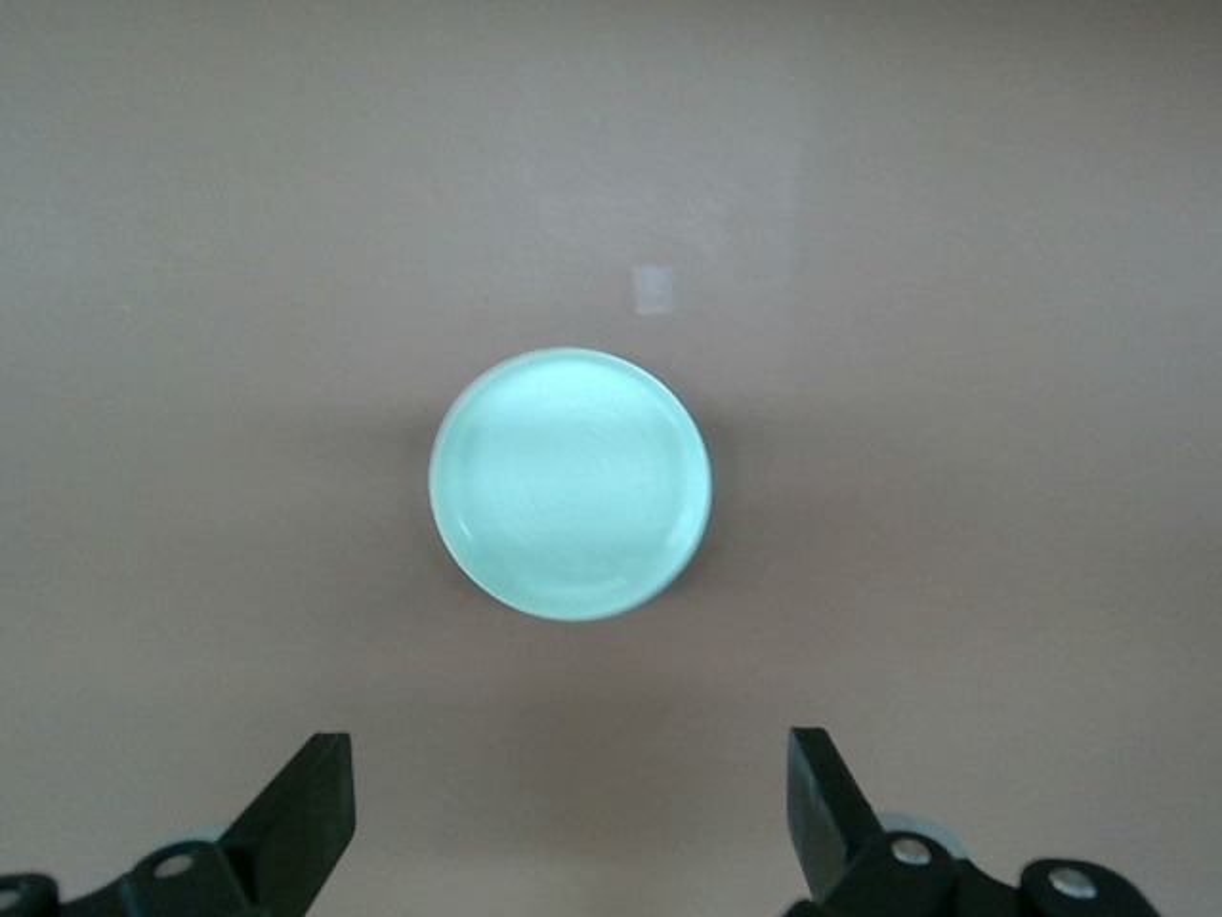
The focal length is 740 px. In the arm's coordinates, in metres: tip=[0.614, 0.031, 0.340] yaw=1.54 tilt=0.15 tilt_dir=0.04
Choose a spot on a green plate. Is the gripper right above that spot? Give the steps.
Green plate: pixel (569, 486)
Where the gripper would land: (595, 438)
Gap right in the image ~ -0.018 m
Gap up in the image ~ -0.033 m
Image right, in the arm's axes = (cos(yaw), sin(yaw)) = (cos(1.54), sin(1.54)) = (0.031, 1.000)
Image up, in the arm's axes = (-sin(yaw), cos(yaw)) = (-1.000, 0.031)
Move = gap right * image right + gap up * image up = -0.018 * (0.031, 1.000) + (-0.033) * (-1.000, 0.031) = (0.032, -0.019) m
Goal = tip + move = (0.614, 0.031) + (0.032, -0.019) = (0.646, 0.012) m
Distance to move = sqrt(0.032**2 + (-0.019)**2) = 0.037 m
Lined up (within 0.02 m)? 0.037 >= 0.02, so no
